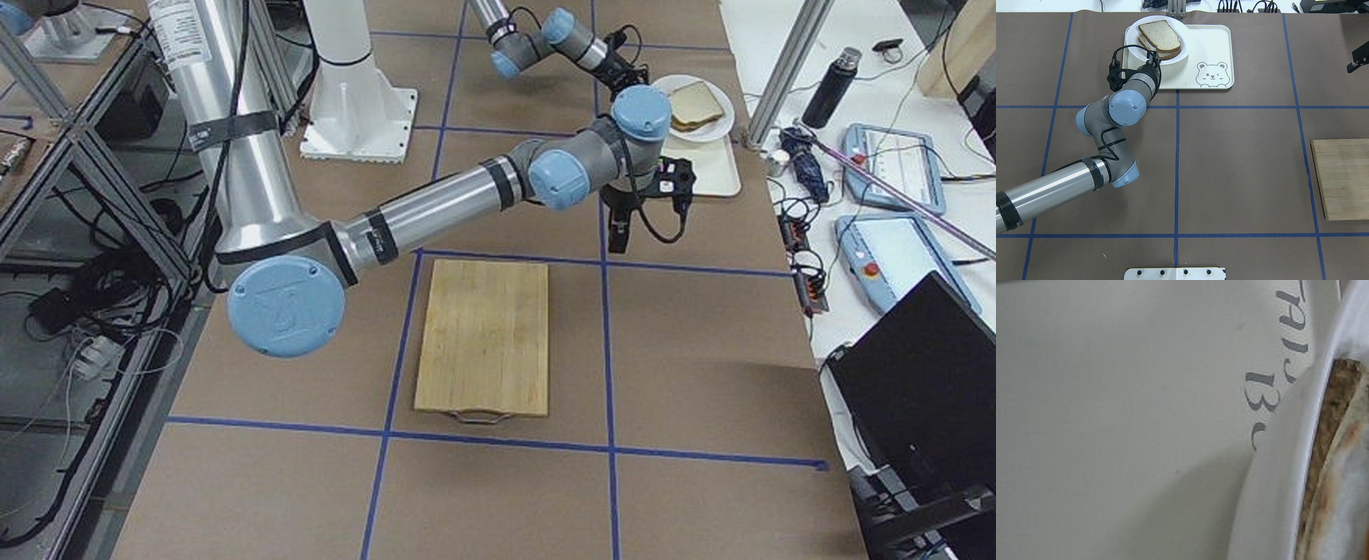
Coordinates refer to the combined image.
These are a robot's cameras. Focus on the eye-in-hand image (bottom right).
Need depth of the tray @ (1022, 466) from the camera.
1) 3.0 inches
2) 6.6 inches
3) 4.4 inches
2
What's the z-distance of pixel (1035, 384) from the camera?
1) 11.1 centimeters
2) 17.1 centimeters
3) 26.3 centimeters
2
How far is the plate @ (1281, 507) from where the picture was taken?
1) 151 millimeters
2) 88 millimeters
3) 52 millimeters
1
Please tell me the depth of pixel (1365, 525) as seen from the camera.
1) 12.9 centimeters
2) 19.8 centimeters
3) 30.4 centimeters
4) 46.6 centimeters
2
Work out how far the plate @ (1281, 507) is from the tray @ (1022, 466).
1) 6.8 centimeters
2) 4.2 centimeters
1
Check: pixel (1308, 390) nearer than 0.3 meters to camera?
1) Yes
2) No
1
